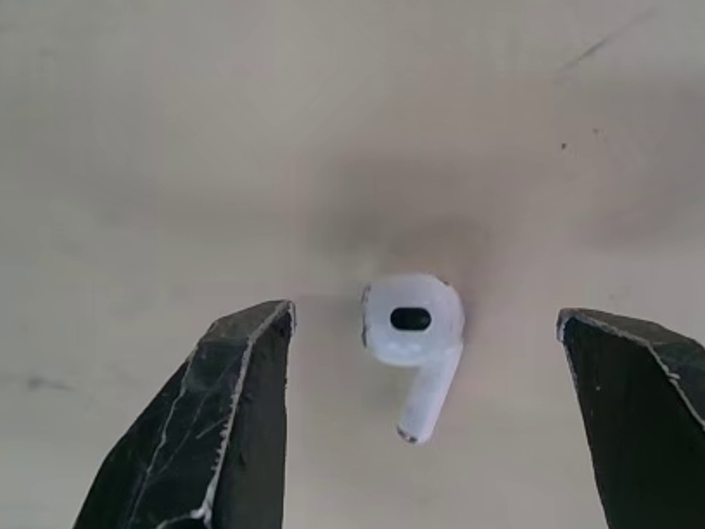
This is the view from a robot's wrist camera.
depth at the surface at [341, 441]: 0.11 m
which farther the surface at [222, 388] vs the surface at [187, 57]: The surface at [187, 57]
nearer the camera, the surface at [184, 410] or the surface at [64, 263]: The surface at [184, 410]
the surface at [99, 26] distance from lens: 0.10 m
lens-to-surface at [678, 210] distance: 0.10 m
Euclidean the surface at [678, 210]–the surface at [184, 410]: 0.08 m
